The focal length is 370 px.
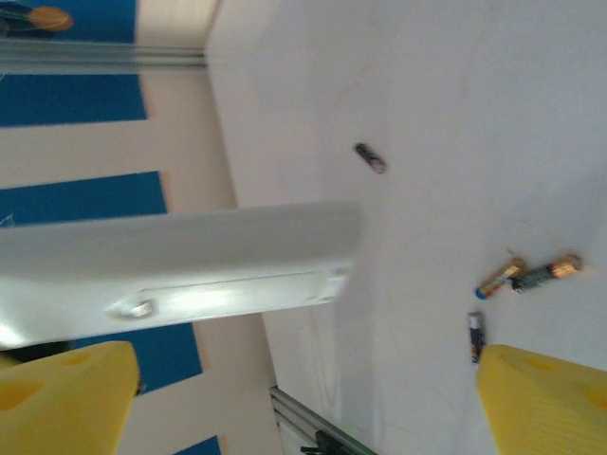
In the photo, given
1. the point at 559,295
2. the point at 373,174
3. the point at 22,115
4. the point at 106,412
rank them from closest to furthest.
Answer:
the point at 106,412 < the point at 559,295 < the point at 373,174 < the point at 22,115

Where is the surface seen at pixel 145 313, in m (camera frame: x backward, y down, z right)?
(-0.119, 0.027, -0.050)

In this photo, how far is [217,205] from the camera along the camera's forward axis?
2.583 feet

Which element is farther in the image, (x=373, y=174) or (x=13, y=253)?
(x=373, y=174)

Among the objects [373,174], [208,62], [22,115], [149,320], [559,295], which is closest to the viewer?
[149,320]

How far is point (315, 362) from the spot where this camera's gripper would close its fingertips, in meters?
0.497

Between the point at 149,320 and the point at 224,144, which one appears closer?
the point at 149,320

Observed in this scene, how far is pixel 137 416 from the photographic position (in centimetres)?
66.3

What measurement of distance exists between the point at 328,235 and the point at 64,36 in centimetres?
77.5

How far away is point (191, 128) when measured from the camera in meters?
0.787

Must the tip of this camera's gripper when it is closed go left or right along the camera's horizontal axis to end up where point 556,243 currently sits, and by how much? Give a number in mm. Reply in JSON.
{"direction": "right", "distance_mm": 152}

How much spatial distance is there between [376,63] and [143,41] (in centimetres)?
58.5

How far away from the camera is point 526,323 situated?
24.8 cm

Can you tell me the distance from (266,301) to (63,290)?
0.205 feet

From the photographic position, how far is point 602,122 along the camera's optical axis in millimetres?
191

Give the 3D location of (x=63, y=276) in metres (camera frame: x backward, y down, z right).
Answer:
(-0.099, 0.013, -0.064)

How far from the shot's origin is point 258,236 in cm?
11.5

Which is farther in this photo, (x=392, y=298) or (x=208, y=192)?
(x=208, y=192)

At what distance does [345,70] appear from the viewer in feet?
1.210

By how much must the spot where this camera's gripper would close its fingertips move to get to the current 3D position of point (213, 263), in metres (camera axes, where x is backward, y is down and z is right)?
(-0.016, -0.023, -0.027)

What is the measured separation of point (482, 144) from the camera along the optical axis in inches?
9.98

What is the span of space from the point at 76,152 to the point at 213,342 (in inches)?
17.54

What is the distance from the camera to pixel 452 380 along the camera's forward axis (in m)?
0.317

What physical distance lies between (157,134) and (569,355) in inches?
29.47

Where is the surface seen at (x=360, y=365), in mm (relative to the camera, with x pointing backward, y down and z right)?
(-447, 166, 71)

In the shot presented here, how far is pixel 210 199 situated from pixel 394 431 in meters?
0.554

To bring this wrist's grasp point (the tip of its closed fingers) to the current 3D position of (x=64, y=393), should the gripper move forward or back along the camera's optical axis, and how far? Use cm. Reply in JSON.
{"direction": "back", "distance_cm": 2.6}
